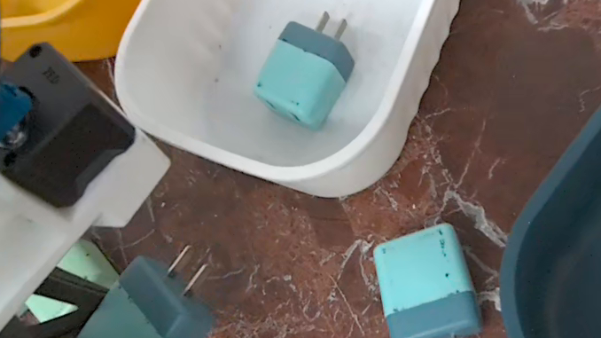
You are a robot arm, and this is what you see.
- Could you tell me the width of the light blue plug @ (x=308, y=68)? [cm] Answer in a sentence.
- Side to side, the width of the light blue plug @ (x=308, y=68) is about 4.6 cm.
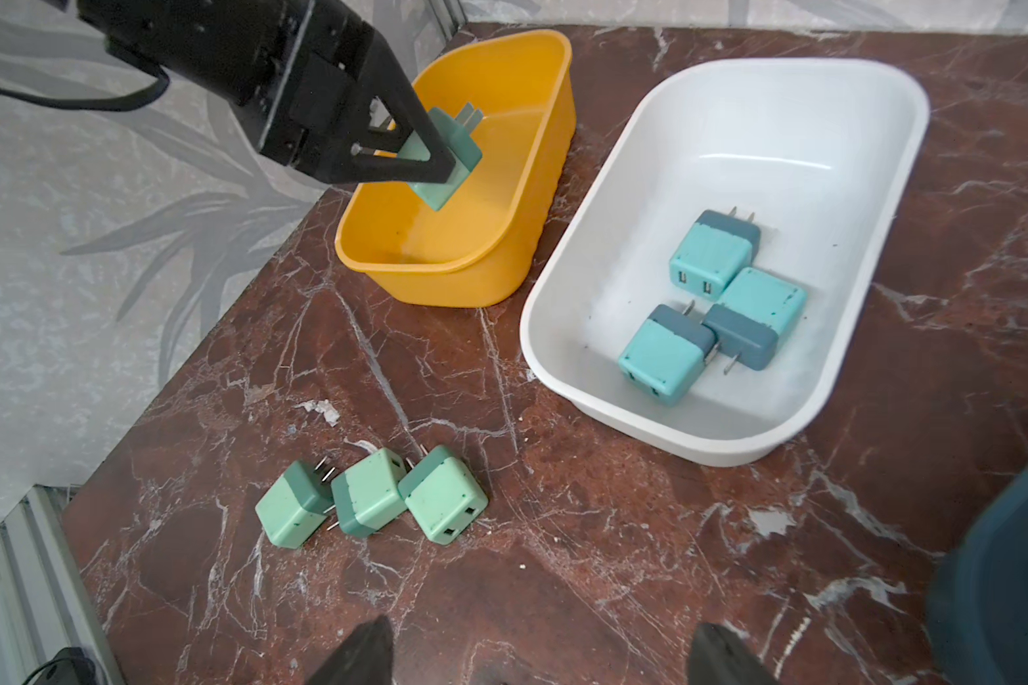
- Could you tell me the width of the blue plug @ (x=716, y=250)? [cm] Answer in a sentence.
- Side to side, the width of the blue plug @ (x=716, y=250) is about 4.1 cm.
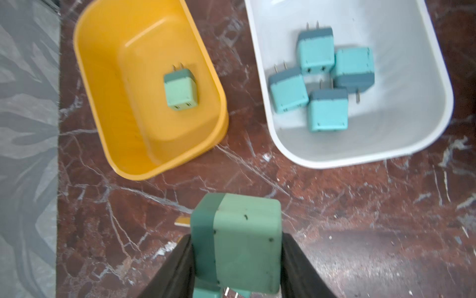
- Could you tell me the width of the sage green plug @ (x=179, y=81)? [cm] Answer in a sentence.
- Side to side, the width of the sage green plug @ (x=179, y=81) is about 4.4 cm.
